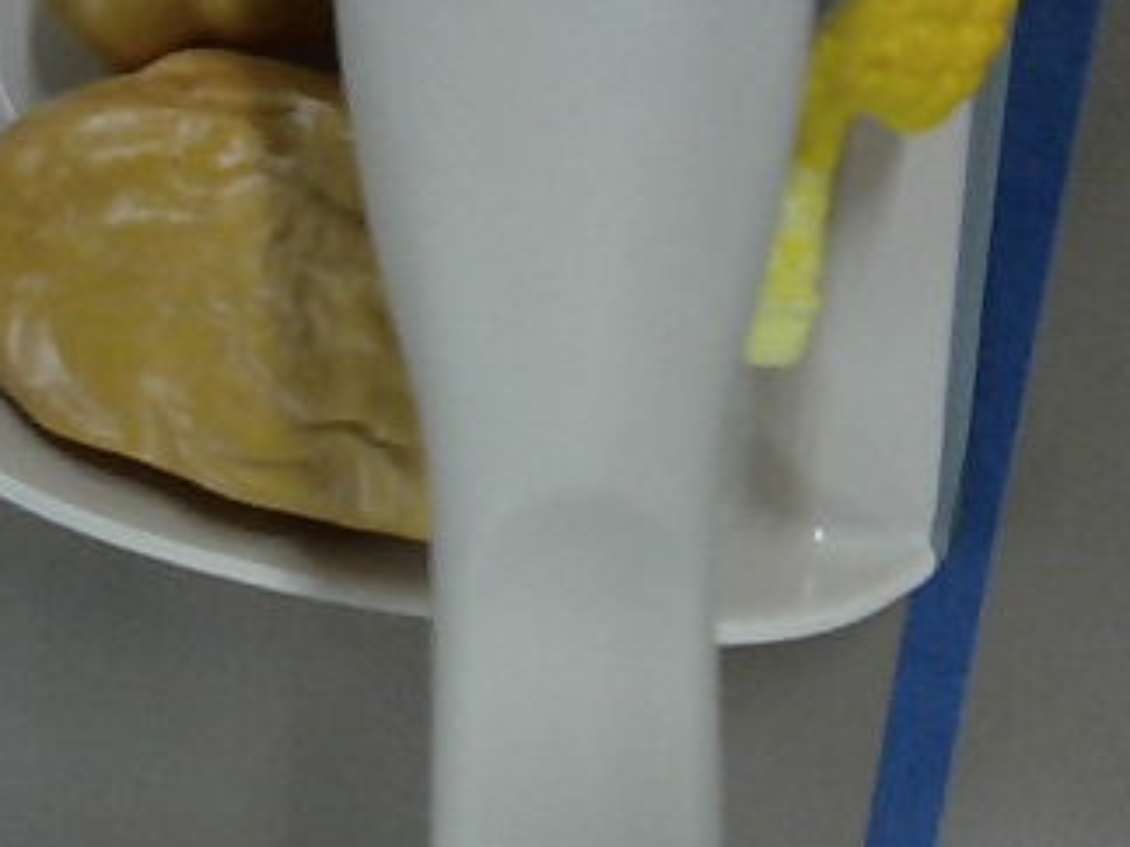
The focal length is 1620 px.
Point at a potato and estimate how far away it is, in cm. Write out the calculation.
Position in the image: (166, 250)
Opposite edges: (124, 77), (222, 492)
Apparent size = √((222 − 124)² + (492 − 77)²) = 426 px
True size ≈ 5.1 cm
Distance from the camera = focal length × true size ÷ apparent size = 1620 × 5.1 ÷ 426 = 19.4 cm
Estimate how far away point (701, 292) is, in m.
0.12
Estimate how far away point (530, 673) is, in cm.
11.5
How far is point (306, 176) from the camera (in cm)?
18.3
